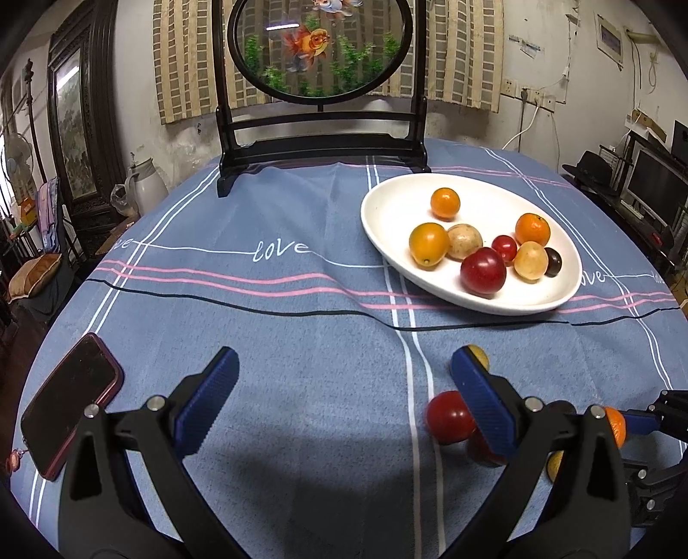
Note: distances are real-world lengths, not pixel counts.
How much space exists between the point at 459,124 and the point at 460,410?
1171 millimetres

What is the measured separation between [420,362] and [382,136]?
39.6 cm

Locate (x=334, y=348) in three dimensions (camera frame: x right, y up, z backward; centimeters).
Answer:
(-0.6, -5.3, -18.0)

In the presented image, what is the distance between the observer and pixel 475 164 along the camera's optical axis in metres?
0.458

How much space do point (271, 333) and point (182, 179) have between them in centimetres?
129.9

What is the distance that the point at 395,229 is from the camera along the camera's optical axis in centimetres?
28.2

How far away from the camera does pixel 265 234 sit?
286 mm

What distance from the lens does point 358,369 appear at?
17.0 centimetres

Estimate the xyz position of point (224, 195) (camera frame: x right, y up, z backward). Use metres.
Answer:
(-0.190, 0.123, -0.379)

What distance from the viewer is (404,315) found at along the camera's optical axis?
0.203 meters

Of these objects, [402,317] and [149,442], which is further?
[402,317]

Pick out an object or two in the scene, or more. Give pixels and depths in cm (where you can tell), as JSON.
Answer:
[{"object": "red fruit", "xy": [449, 417], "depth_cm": 11.9}, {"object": "framed goldfish screen", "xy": [323, 142], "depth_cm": 42.6}, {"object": "phone", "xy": [69, 404]}]

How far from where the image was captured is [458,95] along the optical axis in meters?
0.735

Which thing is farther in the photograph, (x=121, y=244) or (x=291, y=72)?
(x=291, y=72)

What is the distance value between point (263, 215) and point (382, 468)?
299mm

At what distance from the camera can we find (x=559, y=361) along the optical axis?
0.154 meters

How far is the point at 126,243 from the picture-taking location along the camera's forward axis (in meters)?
0.265

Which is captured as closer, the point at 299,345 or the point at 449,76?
the point at 299,345
